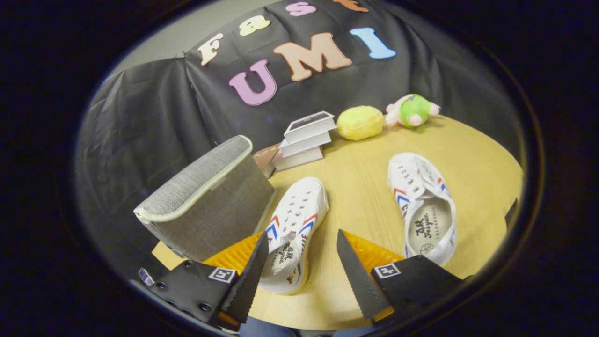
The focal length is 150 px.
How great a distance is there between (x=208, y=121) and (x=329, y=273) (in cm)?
126.1

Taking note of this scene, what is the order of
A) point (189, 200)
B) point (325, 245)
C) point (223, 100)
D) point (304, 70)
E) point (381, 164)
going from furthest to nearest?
point (223, 100) > point (304, 70) > point (381, 164) > point (325, 245) > point (189, 200)

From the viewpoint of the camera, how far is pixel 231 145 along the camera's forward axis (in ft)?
0.98

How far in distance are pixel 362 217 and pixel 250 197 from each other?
23.0 centimetres

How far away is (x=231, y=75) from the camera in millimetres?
787

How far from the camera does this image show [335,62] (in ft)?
2.16

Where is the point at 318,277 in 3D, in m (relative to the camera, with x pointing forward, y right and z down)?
(0.171, 0.021, 0.168)

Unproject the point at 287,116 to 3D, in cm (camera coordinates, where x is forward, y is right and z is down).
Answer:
(95.7, -11.3, -44.2)

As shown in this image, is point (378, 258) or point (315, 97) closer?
point (378, 258)

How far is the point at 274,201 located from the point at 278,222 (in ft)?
0.48

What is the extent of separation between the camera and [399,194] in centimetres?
18.0

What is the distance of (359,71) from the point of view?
0.66 m

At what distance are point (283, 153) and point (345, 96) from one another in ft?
2.04

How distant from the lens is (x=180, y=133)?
2.489 feet

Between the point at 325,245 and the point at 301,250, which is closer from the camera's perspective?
the point at 301,250

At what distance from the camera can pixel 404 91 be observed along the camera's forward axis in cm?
63.9

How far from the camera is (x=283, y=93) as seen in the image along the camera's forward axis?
2.810ft

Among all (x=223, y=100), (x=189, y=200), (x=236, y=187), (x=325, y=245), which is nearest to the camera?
(x=189, y=200)

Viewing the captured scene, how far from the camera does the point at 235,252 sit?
0.309ft

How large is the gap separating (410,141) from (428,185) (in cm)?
30.8

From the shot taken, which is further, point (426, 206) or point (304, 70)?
point (304, 70)

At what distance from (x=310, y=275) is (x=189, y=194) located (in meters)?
0.22

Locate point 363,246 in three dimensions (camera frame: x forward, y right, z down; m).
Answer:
(0.106, 0.049, 0.068)
